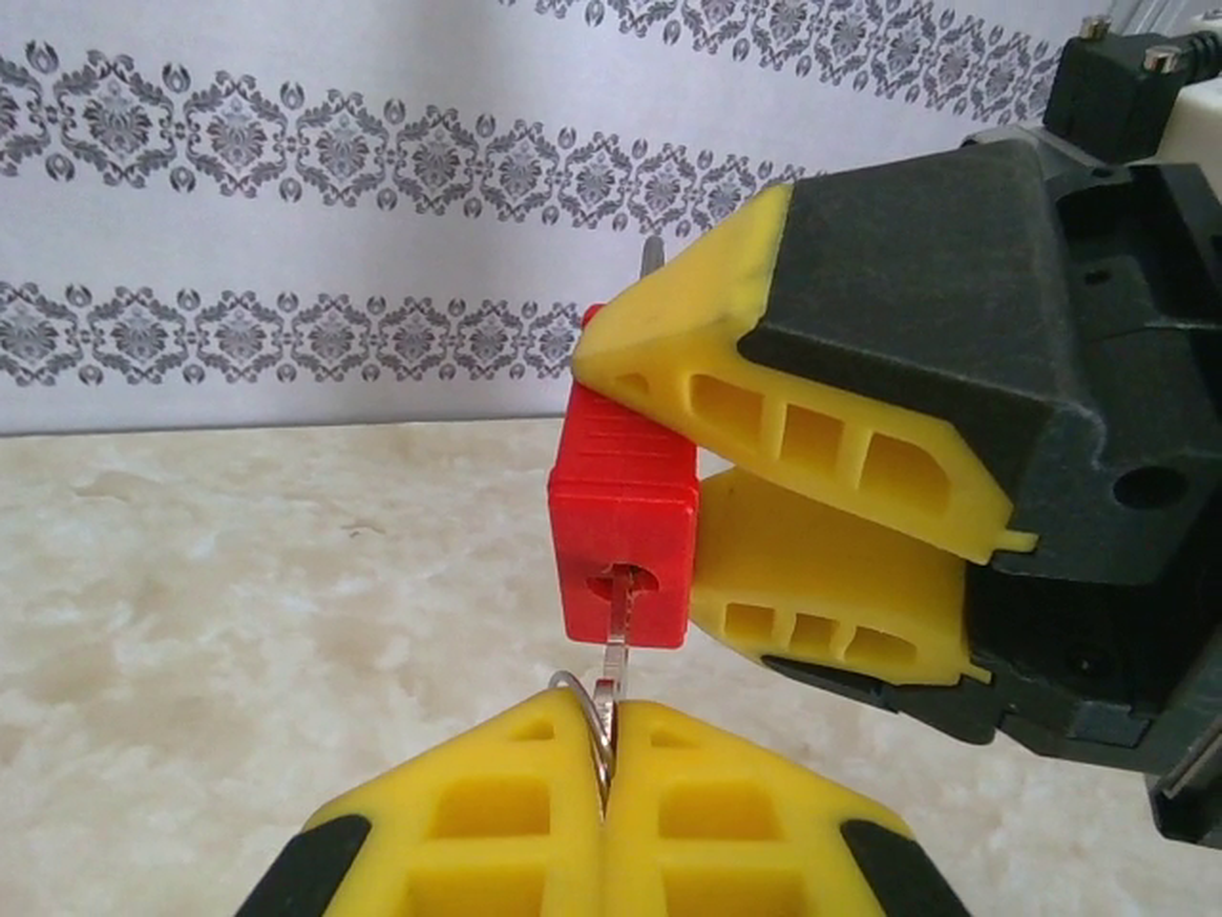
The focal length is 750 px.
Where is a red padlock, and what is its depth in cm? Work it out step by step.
Pixel: (621, 526)
Opposite edges: (612, 639), (630, 412)
Size in pixels = √((630 − 612)² + (639 − 412)²) = 228 px
Physical size ≈ 3.2 cm
Distance from the camera = focal length × physical size ÷ size in pixels = 750 × 3.2 ÷ 228 = 10.5 cm
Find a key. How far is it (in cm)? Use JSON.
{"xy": [615, 646], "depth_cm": 10.3}
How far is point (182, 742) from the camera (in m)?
0.354
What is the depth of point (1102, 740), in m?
0.096
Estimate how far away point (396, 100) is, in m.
0.461
